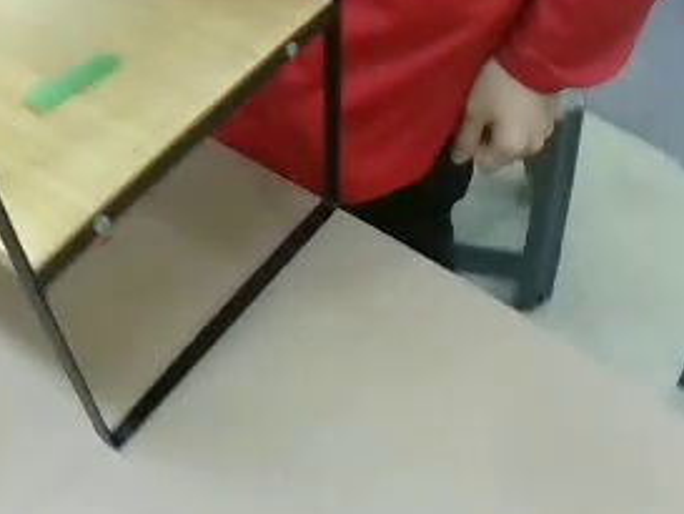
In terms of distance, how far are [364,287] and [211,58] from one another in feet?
0.594

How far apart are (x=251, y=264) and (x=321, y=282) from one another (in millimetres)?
45

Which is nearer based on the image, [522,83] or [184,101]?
[184,101]

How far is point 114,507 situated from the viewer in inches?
17.43

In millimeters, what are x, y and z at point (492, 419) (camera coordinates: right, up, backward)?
(83, -87, -479)

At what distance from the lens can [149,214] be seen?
1.841 ft

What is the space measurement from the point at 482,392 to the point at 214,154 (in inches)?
9.43

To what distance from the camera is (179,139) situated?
375mm

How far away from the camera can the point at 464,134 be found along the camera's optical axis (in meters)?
0.718

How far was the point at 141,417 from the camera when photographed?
47.0 centimetres

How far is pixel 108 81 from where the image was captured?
0.395m

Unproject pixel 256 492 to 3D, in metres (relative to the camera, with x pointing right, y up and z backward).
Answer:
(-0.043, -0.121, -0.450)

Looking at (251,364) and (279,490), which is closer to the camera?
(279,490)

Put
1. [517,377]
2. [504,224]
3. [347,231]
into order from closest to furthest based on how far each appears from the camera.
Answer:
[517,377], [347,231], [504,224]

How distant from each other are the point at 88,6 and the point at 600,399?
1.128 feet

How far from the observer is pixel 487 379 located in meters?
0.494

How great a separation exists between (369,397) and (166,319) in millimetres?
127

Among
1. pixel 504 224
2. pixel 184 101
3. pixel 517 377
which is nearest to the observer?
pixel 184 101

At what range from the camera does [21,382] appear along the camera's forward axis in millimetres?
485

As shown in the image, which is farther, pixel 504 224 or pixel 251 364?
pixel 504 224

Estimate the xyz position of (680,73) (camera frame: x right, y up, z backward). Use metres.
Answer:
(0.781, 0.434, -1.963)

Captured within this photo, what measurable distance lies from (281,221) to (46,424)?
191 mm

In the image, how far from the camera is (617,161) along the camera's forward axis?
5.821ft
